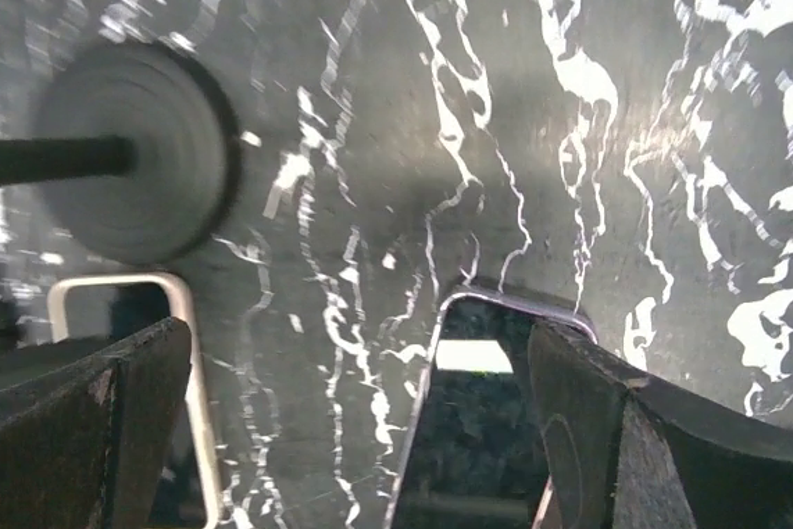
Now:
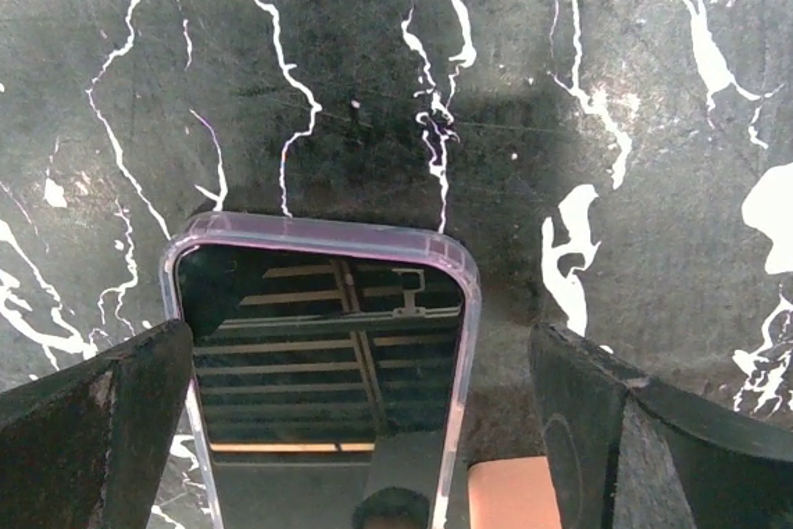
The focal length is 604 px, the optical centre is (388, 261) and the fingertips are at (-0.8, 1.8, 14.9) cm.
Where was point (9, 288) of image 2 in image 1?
[338, 308]
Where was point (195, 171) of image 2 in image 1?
[463, 261]
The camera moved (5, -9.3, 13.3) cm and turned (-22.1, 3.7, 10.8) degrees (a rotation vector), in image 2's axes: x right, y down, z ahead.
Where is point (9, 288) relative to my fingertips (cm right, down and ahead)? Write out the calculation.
Match in image 1: (338, 308)
Lens distortion: small
Without the rotation = (338, 308) rotated by (22.1, -3.7, -10.8) degrees = (283, 83)
Parallax in x = 283 − 9 = 274 px
Pixels from centre = 283 − 388 = -105 px
Depth = (focal length × move right − pixels from centre × move ahead) / parallax = (604 × 5 − (-105) × 13.3) / 274 = (3020 − (-1396.5)) / 274 = 4416.5 / 274 = 16.1 cm
Right of the camera = (x − centre x) × depth / focal length = (9 − 388) × 16.1 / 604 = -10.1 cm
Down from the camera = (y − centre y) × depth / focal length = (288 − 261) × 16.1 / 604 = 0.7 cm
Offset = (right, down, depth) − fingertips = (-10.1, 0.7, 16.1) − (-0.8, 1.8, 14.9) = (-9.3, -1.1, 1.2) cm
Between the fingers? no
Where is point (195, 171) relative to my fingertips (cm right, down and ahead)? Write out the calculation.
Match in image 1: (463, 261)
Lens distortion: small
Without the rotation = (463, 261) rotated by (22.1, -3.7, -10.8) degrees = (403, 6)
Parallax in x = 403 − 195 = 208 px
Pixels from centre = 403 − 388 = 15 px
Depth = (focal length × move right − pixels from centre × move ahead) / parallax = (604 × 5 − 15 × 13.3) / 208 = (3020 − 199.5) / 208 = 2820.5 / 208 = 13.6 cm
Right of the camera = (x − centre x) × depth / focal length = (195 − 388) × 13.6 / 604 = -4.3 cm
Down from the camera = (y − centre y) × depth / focal length = (171 − 261) × 13.6 / 604 = -2.0 cm
Offset = (right, down, depth) − fingertips = (-4.3, -2.0, 13.6) − (-0.8, 1.8, 14.9) = (-3.5, -3.8, -1.3) cm
Between the fingers? no
